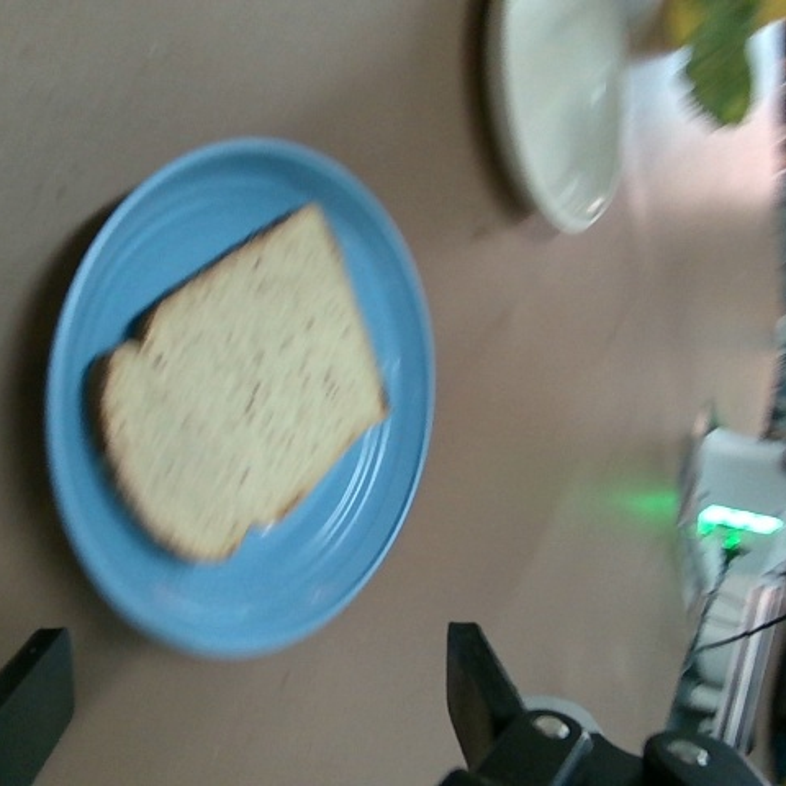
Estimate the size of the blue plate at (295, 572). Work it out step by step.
Physical size ≈ 20.2 cm
Opposite edges: (239, 140), (239, 657)
Size in the image = 657 − 140 = 517 px
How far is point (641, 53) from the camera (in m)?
0.62
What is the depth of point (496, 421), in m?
0.44
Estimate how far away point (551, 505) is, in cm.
51.1
